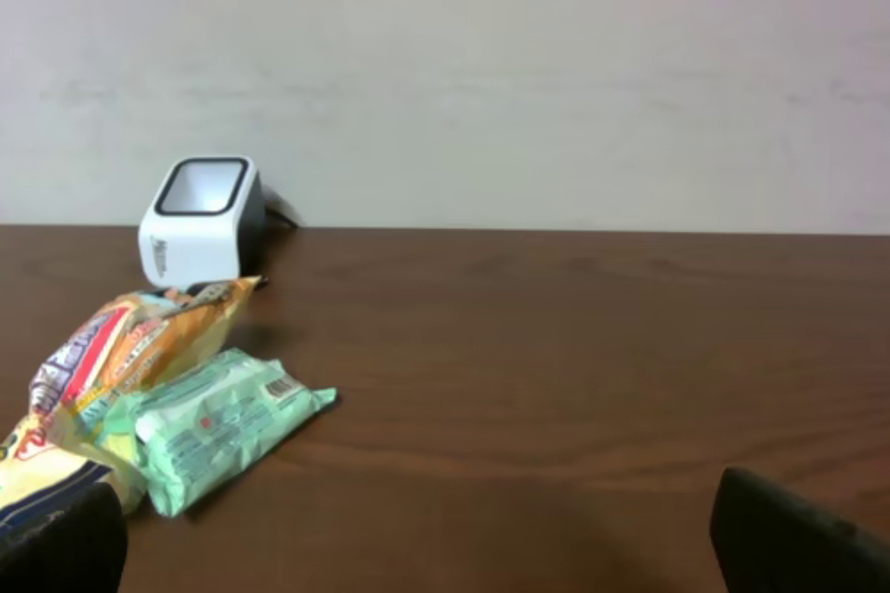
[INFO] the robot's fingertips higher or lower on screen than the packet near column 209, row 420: lower
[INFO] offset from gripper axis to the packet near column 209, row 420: 11 cm left, then 11 cm down
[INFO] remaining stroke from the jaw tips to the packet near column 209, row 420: 19 cm
